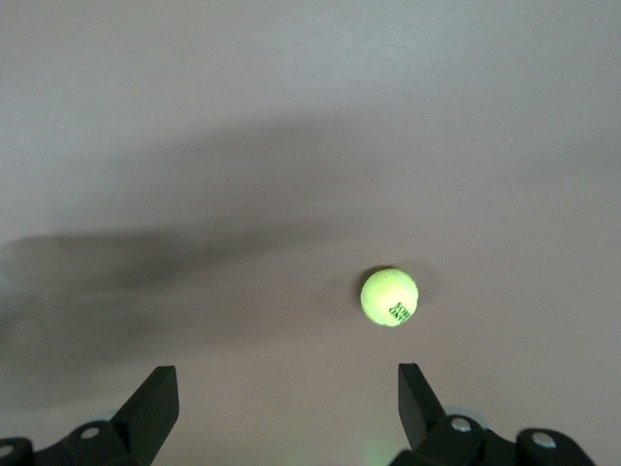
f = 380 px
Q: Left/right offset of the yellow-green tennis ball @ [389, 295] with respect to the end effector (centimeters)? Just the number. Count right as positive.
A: 10.2
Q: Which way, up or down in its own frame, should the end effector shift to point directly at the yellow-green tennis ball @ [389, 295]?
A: down
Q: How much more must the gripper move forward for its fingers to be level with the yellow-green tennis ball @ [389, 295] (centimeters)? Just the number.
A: 26.7
